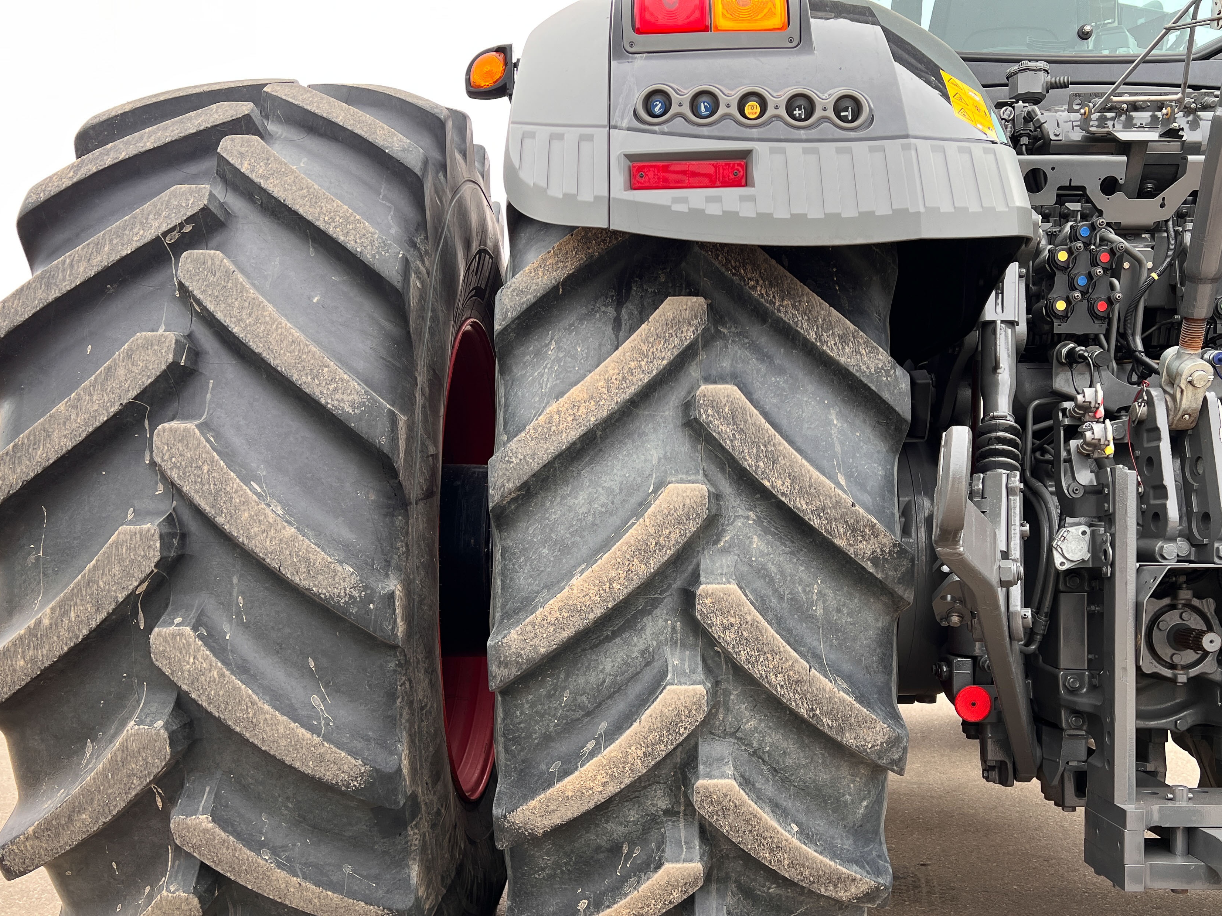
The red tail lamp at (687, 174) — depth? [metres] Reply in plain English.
Roughly 1.97 m from the viewpoint.
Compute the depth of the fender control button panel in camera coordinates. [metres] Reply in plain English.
2.00 m, roughly.
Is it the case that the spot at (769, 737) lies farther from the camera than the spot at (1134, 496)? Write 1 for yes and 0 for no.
0
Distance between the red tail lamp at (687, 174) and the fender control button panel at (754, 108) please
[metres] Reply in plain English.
Around 0.16 m, point to point.
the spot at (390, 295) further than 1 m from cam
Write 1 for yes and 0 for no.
1
